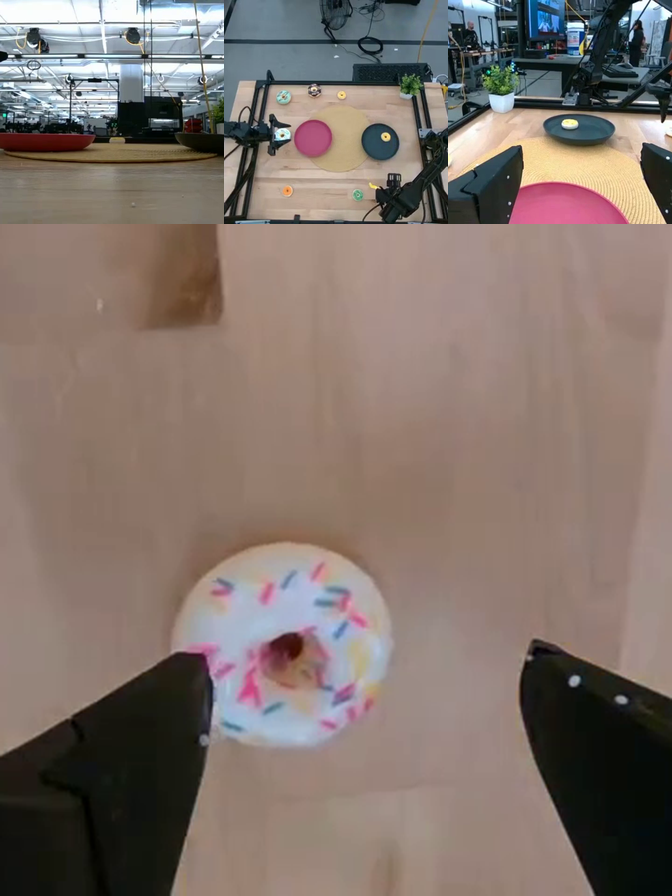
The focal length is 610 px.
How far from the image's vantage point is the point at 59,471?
0.119 m

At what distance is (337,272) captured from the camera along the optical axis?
0.115 meters

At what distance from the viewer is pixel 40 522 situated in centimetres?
12.1

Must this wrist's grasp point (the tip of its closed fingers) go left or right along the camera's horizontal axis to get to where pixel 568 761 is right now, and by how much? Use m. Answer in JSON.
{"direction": "right", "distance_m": 0.028}

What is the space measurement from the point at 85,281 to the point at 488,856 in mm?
175

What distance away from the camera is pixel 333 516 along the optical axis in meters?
0.132

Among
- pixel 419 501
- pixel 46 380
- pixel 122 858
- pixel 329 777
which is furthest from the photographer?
pixel 329 777

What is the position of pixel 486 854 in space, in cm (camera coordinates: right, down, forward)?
(4.3, 8.4, 17.3)

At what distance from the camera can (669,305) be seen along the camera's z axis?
0.422 feet

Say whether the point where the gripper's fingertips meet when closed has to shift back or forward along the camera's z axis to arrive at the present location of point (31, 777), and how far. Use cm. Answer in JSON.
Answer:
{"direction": "back", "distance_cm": 5.2}

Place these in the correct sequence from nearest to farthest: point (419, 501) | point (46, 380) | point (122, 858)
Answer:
point (122, 858)
point (46, 380)
point (419, 501)

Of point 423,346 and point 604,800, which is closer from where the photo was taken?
point 604,800

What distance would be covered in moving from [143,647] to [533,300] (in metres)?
0.111

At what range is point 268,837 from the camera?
0.158 metres

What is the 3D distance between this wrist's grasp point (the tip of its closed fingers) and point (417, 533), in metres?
0.039

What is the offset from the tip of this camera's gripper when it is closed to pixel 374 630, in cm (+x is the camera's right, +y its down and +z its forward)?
(0.2, -0.4, 1.7)

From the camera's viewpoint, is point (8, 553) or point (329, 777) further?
point (329, 777)

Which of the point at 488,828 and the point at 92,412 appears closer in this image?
the point at 92,412

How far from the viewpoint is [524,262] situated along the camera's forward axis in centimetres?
12.1

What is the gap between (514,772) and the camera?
0.164m

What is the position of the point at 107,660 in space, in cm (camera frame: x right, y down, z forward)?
(-5.2, 2.2, 13.4)

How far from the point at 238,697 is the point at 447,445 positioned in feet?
0.225

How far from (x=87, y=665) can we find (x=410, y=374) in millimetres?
94

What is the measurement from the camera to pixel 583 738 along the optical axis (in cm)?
8.6

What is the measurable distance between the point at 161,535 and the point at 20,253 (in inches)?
2.26

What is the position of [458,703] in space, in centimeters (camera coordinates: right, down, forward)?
(3.1, 3.6, 15.4)
